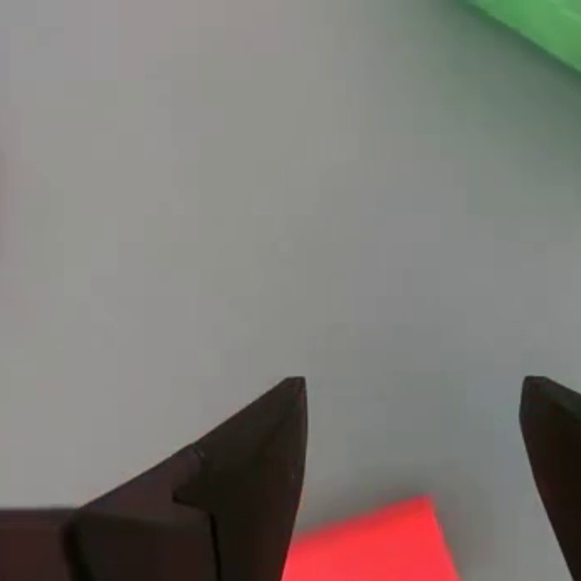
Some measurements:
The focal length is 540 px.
Question: Check the distance from my fingertips to the red block @ (371, 554).
Answer: Approx. 0.067 m

